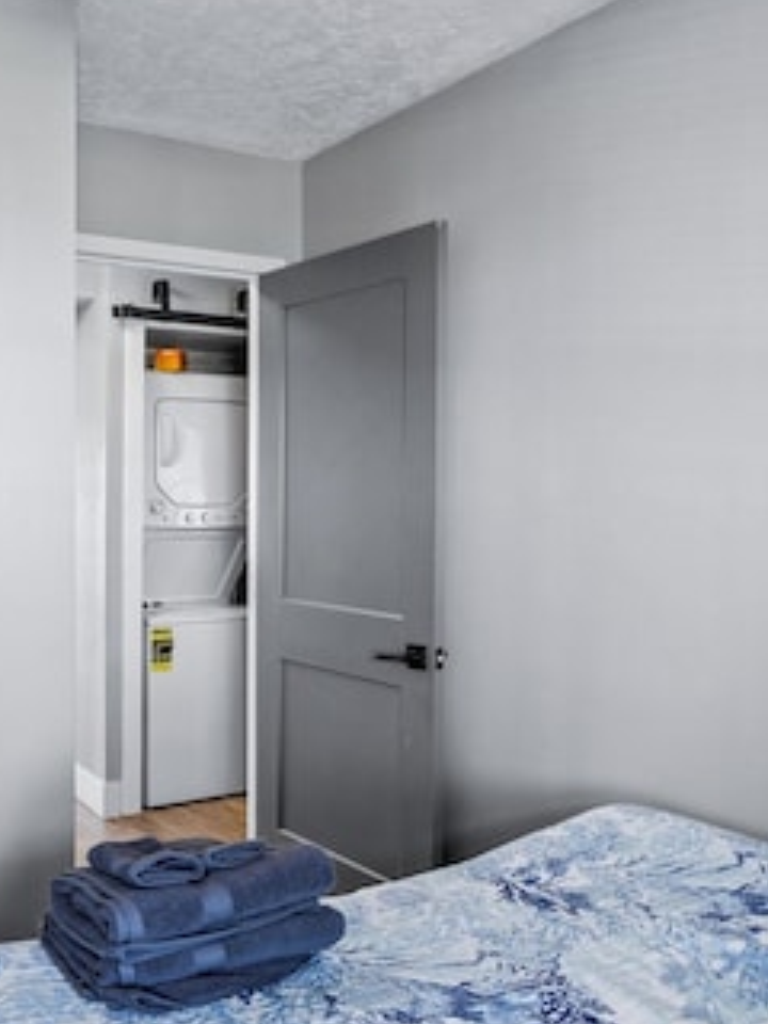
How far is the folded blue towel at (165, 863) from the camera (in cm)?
167.5
